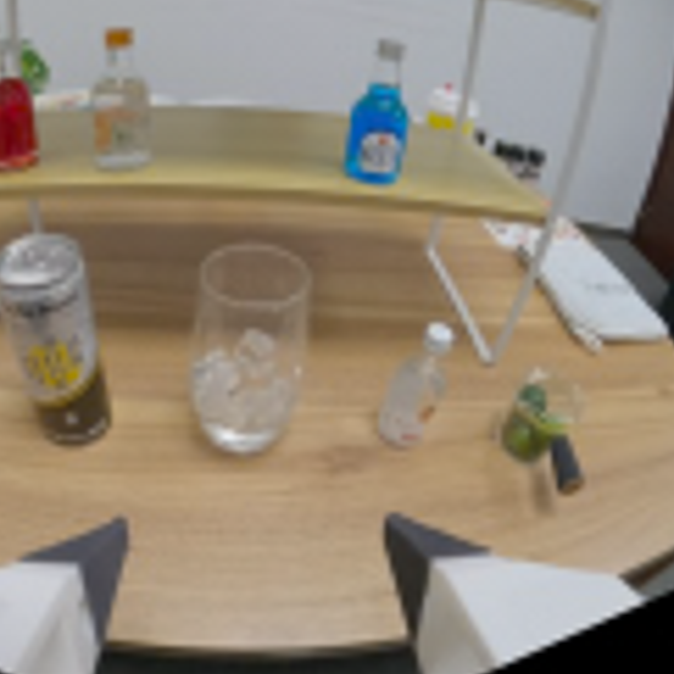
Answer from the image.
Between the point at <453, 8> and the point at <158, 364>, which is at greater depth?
point at <453, 8>
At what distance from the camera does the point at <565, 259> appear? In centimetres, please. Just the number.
61.1
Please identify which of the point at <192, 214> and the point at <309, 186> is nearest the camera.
point at <309, 186>
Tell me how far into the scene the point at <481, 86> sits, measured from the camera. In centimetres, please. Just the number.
202.9
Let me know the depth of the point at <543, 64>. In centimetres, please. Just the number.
197.9
